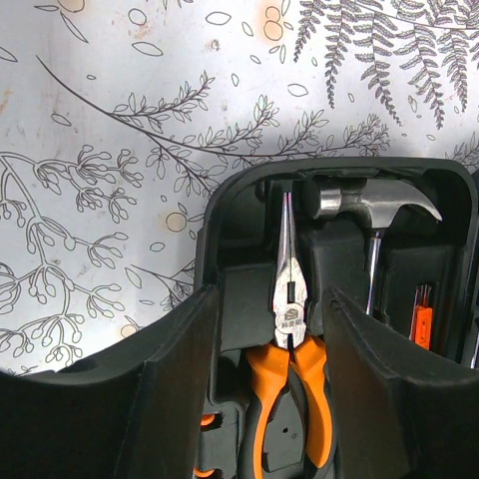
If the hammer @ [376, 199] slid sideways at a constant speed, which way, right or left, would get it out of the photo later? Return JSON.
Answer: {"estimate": "left"}
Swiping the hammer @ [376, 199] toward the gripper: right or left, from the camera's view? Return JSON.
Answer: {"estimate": "left"}
